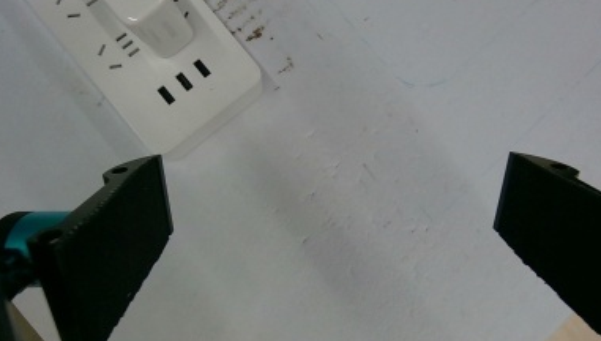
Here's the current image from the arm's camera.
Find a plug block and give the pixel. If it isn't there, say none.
column 149, row 14
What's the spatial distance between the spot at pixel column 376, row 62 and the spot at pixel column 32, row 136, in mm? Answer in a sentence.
In the real scene, the spot at pixel column 376, row 62 and the spot at pixel column 32, row 136 are separated by 246 mm, point to point.
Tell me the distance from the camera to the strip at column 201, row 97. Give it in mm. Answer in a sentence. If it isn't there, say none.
The depth of the strip at column 201, row 97 is 212 mm.
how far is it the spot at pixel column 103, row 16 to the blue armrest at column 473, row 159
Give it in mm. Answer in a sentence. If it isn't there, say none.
none
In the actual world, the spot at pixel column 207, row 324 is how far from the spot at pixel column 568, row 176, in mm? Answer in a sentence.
The direct distance between the spot at pixel column 207, row 324 and the spot at pixel column 568, row 176 works out to 219 mm.
